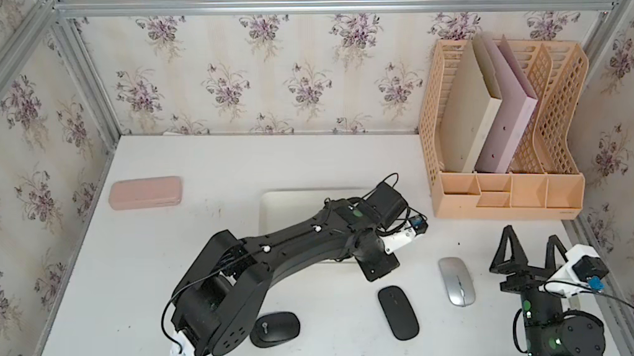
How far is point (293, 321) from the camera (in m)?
0.885
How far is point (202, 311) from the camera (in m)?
0.537
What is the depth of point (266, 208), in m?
1.026
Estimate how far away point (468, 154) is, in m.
0.989
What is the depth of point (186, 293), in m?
0.555
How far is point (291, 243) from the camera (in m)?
0.589
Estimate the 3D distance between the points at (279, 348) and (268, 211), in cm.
30.0
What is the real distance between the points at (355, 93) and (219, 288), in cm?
74.6
